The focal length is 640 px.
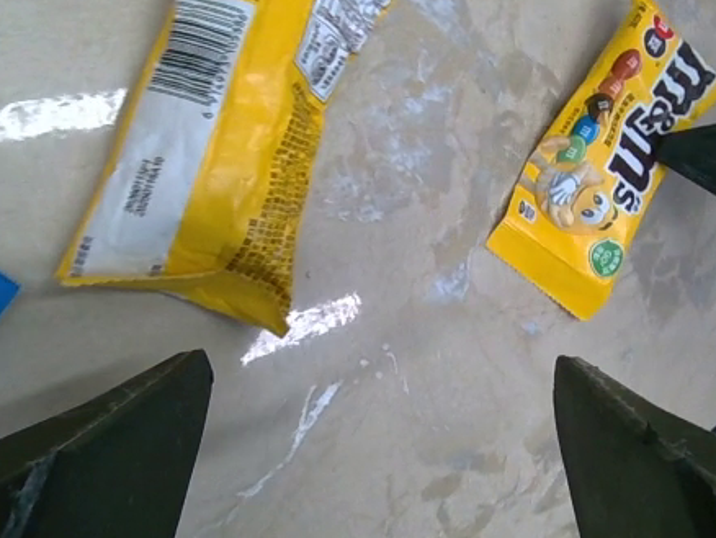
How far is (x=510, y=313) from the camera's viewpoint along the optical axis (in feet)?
0.842

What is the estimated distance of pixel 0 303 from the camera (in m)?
0.160

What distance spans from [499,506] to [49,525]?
21.0cm

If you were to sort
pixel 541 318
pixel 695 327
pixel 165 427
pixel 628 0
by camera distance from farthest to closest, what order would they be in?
pixel 695 327 > pixel 628 0 > pixel 541 318 > pixel 165 427

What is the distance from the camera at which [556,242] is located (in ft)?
0.841

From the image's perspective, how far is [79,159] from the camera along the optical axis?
0.174 m

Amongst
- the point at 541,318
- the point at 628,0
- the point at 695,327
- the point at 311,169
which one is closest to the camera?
the point at 311,169

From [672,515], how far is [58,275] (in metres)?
0.147

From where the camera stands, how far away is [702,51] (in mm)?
320

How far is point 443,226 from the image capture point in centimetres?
23.7

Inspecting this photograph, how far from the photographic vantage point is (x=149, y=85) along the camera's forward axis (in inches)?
6.68

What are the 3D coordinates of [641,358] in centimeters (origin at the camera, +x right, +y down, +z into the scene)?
(14.0, 4.5, 30.4)

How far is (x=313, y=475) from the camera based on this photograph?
214mm

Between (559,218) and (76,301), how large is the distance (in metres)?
0.178

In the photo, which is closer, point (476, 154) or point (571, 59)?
point (476, 154)

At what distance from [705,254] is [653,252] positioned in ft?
0.157

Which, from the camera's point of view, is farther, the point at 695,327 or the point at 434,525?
the point at 695,327

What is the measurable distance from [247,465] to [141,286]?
6.6 centimetres

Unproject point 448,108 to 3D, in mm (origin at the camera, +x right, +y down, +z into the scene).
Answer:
(34, -60, 236)

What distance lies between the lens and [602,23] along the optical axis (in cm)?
27.9

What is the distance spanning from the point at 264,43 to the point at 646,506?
141mm

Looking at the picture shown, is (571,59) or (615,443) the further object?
(571,59)

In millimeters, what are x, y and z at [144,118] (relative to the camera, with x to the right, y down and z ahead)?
(-54, -39, 168)
